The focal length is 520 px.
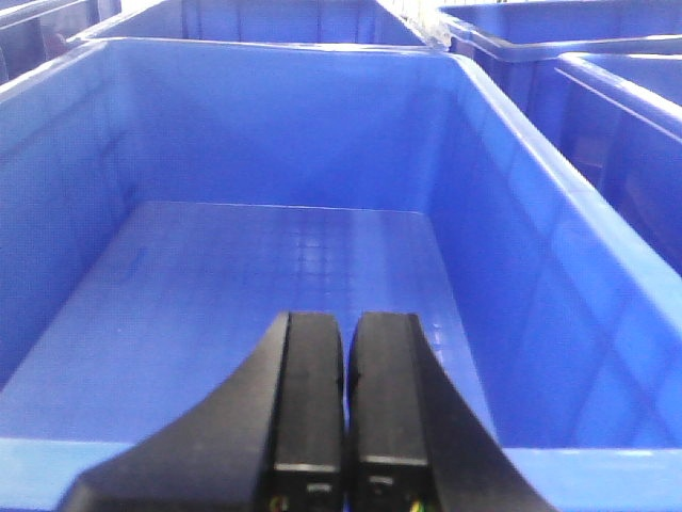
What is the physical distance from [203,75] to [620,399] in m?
0.409

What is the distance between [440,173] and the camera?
1.617ft

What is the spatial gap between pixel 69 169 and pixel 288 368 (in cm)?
34.7

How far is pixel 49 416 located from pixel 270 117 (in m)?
0.294

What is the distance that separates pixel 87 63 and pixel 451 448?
1.431 feet

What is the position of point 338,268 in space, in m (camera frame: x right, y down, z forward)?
(0.008, 0.030, 0.441)

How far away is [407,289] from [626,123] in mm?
215

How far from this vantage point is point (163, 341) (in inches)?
14.41

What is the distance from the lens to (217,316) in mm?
387

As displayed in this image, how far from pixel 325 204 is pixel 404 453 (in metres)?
0.443

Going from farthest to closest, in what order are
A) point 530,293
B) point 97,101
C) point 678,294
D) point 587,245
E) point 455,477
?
1. point 97,101
2. point 530,293
3. point 587,245
4. point 678,294
5. point 455,477

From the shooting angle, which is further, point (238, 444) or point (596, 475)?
point (596, 475)

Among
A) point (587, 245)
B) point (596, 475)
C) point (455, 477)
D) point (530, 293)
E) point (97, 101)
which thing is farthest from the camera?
point (97, 101)

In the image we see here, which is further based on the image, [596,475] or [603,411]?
[603,411]

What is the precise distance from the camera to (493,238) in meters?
0.334

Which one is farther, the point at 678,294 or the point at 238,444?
the point at 678,294

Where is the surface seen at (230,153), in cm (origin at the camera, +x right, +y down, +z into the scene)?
(-9.1, -7.3, 48.8)

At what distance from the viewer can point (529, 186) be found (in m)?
0.284

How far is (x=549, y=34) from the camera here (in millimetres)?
910

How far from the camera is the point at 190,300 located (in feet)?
1.303

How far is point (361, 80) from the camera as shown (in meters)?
0.491

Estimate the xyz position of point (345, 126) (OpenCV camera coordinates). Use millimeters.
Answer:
(16, -100, 500)

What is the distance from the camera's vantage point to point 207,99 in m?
0.476
